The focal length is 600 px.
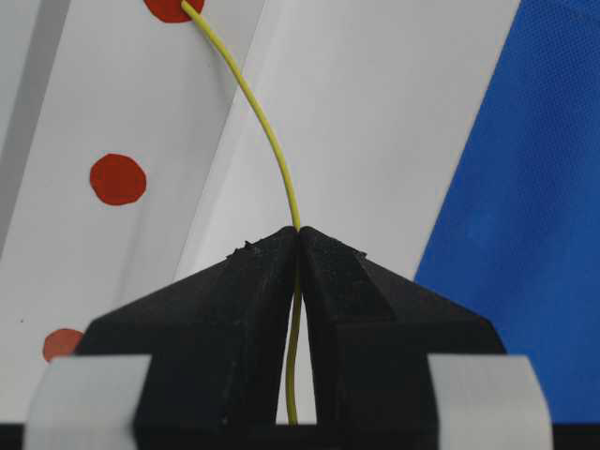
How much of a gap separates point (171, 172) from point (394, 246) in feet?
0.30

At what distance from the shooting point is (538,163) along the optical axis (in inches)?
9.17

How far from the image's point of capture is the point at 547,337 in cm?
25.3

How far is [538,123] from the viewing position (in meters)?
0.23

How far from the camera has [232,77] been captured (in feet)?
0.59

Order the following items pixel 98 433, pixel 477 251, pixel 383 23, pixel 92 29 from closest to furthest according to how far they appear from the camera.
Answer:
pixel 98 433
pixel 92 29
pixel 383 23
pixel 477 251

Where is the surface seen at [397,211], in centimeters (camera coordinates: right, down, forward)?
(4.0, -0.4, 22.3)

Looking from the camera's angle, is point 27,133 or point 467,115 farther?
point 467,115

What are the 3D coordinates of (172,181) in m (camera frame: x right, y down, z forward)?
(-0.036, -0.012, 0.185)

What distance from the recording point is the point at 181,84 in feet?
0.58

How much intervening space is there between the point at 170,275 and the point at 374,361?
13.2cm

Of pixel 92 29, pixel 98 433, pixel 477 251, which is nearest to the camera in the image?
pixel 98 433

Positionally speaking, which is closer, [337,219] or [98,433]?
[98,433]

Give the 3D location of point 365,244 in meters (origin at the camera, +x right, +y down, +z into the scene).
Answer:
(0.029, 0.009, 0.224)

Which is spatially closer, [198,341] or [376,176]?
[198,341]

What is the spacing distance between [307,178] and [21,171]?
0.09 metres

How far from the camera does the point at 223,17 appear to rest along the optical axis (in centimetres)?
17.3

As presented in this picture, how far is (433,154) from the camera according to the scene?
21.9 cm

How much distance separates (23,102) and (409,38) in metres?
0.13

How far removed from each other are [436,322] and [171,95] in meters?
0.12

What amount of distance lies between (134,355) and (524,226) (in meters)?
0.20

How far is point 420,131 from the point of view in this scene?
215 mm

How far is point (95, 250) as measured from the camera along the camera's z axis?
0.614 feet
